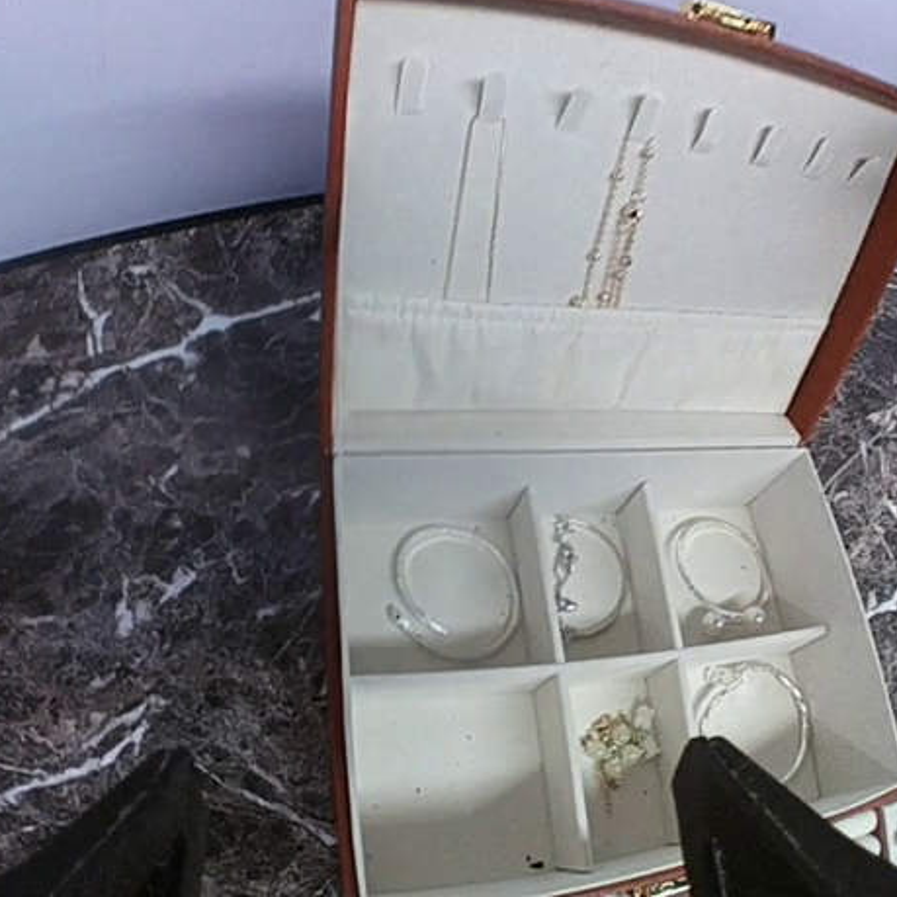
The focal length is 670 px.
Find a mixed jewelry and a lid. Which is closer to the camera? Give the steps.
Mixed jewelry: pixel (411, 618), depth ≈ 27.8 cm
Lid: pixel (620, 221), depth ≈ 22.5 cm
Depths: 22.5 < 27.8
Closer: lid
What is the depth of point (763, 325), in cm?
26.4
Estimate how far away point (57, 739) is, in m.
0.228
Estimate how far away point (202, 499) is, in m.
0.299
